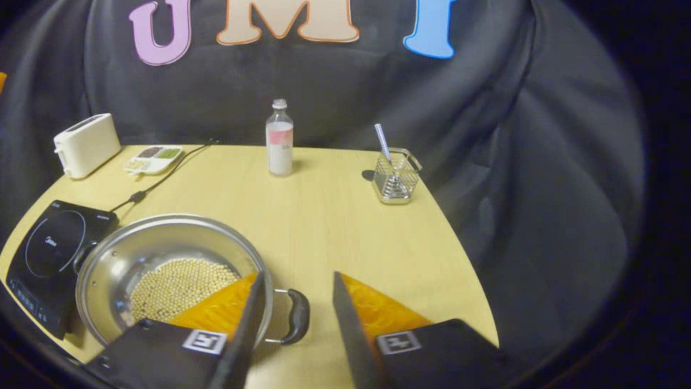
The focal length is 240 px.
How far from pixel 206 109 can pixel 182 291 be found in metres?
0.598

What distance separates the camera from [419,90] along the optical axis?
23.18 inches

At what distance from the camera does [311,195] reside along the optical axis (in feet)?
1.568

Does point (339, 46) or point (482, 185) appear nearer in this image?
point (339, 46)

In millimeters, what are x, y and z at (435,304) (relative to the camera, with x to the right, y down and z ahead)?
(143, 187, 291)

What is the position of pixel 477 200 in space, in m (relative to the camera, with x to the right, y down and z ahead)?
(0.524, 0.036, 0.799)

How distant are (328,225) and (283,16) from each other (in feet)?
1.915

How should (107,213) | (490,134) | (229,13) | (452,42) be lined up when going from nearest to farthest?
(107,213) → (229,13) → (452,42) → (490,134)

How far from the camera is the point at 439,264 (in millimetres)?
361

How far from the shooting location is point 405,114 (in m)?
0.642

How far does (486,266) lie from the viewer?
30.78 inches

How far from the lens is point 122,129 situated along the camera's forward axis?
527 millimetres

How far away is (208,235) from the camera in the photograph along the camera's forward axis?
0.888 ft

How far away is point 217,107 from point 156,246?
51.6 centimetres

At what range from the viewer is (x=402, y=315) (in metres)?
0.094

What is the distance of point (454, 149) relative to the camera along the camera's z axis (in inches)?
28.97

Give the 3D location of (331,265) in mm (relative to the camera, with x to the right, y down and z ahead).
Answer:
(-18, 124, 338)

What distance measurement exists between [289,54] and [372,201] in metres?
0.476

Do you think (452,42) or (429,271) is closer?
(429,271)

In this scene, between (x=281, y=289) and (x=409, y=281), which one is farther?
(x=409, y=281)

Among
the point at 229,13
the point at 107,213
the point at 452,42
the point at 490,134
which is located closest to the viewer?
the point at 107,213

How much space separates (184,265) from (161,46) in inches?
27.46

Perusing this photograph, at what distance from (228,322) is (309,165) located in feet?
1.747
